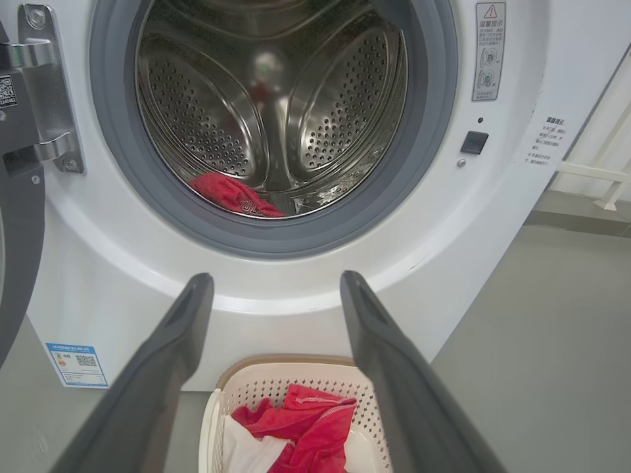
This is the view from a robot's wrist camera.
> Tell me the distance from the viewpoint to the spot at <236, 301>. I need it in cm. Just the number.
41.9
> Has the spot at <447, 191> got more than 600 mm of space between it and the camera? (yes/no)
No
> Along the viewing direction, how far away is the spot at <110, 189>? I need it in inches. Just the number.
12.6
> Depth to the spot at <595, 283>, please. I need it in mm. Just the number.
1147
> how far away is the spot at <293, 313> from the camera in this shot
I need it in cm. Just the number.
43.1
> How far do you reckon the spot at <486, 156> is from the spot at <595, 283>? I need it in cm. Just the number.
111.6
